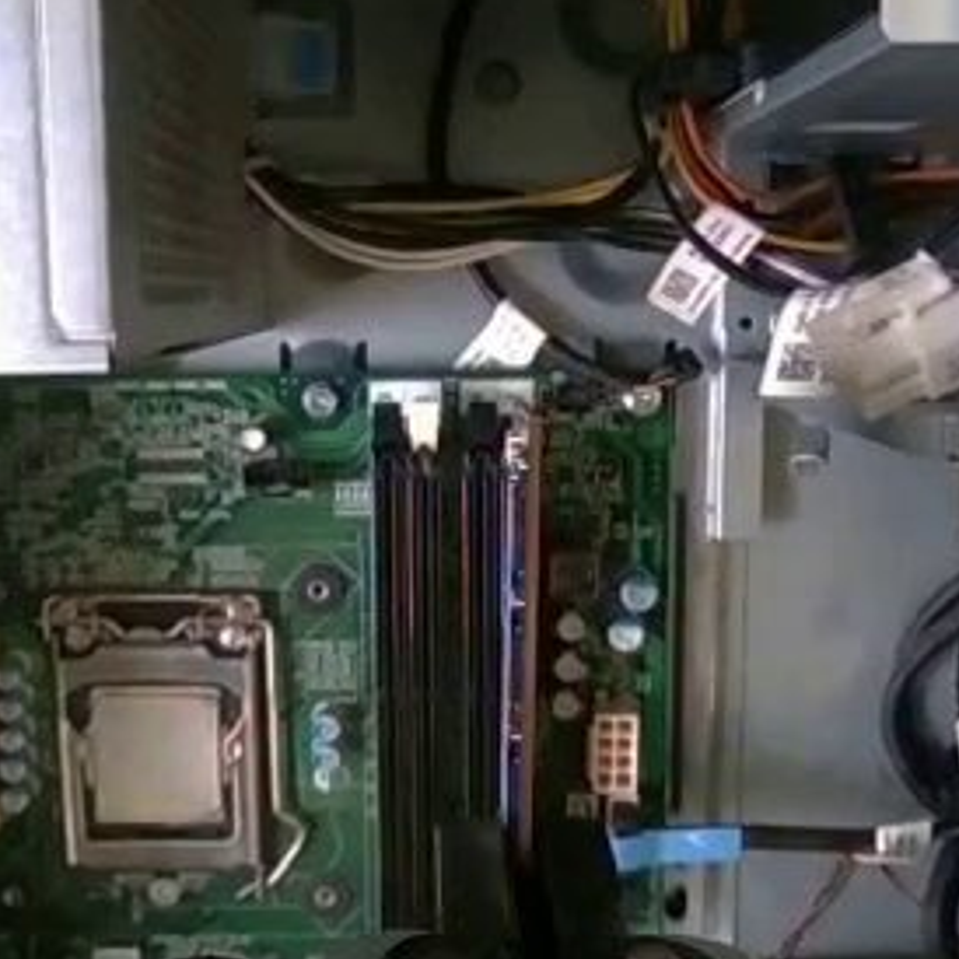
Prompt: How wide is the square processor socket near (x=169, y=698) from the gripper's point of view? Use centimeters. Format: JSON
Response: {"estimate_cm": 5.1}

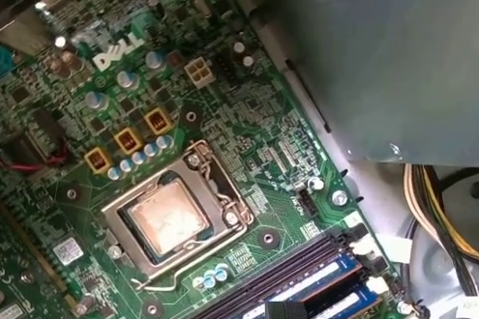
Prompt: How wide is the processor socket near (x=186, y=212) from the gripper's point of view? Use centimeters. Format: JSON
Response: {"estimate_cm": 6.6}

